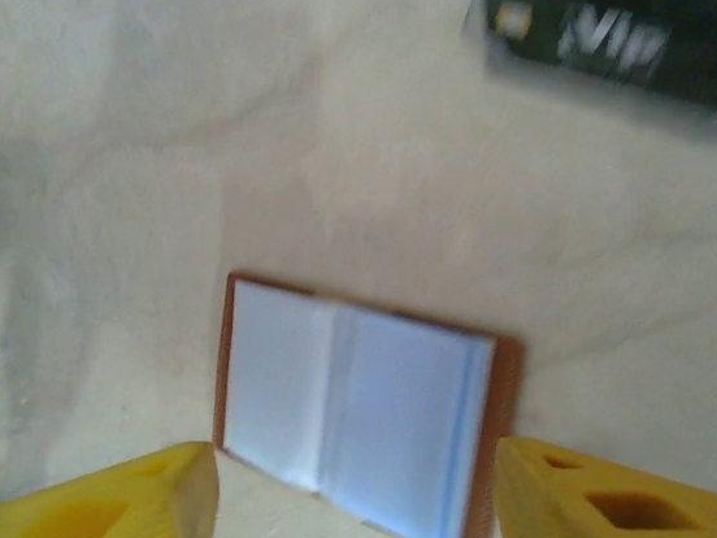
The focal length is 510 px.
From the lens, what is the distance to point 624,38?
155 millimetres

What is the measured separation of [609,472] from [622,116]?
0.476 feet

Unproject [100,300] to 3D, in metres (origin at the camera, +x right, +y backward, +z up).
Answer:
(-0.179, -0.348, -0.022)

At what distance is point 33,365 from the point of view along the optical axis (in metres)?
0.398

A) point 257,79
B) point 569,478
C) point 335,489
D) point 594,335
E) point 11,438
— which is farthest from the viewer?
point 11,438

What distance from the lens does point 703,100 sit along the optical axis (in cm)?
15.7

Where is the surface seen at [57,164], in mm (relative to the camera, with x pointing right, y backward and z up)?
(-222, -369, 77)

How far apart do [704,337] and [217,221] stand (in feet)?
0.762

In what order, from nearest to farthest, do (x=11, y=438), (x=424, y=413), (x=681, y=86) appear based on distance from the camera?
(x=681, y=86) < (x=424, y=413) < (x=11, y=438)

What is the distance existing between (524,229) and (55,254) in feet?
1.116

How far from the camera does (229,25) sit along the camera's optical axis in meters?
0.277

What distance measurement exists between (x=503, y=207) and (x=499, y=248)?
0.017m

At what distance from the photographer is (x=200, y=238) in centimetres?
29.4

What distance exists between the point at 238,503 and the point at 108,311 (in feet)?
0.517

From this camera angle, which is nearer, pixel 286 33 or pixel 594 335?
pixel 594 335

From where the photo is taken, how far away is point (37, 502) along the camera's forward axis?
6.8 cm

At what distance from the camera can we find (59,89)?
365 millimetres

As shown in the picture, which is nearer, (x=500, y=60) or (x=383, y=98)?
(x=500, y=60)

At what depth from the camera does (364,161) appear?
9.32 inches

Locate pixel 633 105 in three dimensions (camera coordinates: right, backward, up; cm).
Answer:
(9.5, -17.8, 5.6)

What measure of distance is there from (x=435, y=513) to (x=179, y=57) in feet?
0.914

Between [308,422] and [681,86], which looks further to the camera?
[308,422]

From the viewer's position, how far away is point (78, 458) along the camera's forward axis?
1.212 ft
